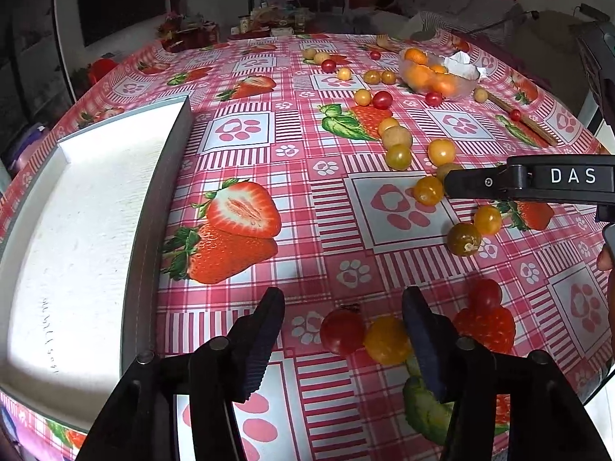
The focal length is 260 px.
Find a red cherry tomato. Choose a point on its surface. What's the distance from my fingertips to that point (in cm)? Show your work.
Where the fingertips would meet: at (342, 293), depth ≈ 13.1 cm
Red cherry tomato: at (342, 331), depth ≈ 11.3 cm
Ahead = object depth − fingertip depth = 11.3 − 13.1 = -1.8 cm
Right of the fingertips ≈ 0.0 cm
Down from the fingertips ≈ 1.4 cm
Straight-line distance = √(ahead² + right² + down²) = √((-1.8)² + 0.0² + 1.4²) = 2.3 cm
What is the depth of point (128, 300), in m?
0.088
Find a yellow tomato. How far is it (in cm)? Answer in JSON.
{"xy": [387, 340], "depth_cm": 10.9}
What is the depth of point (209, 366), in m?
0.062
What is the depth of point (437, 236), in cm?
17.0
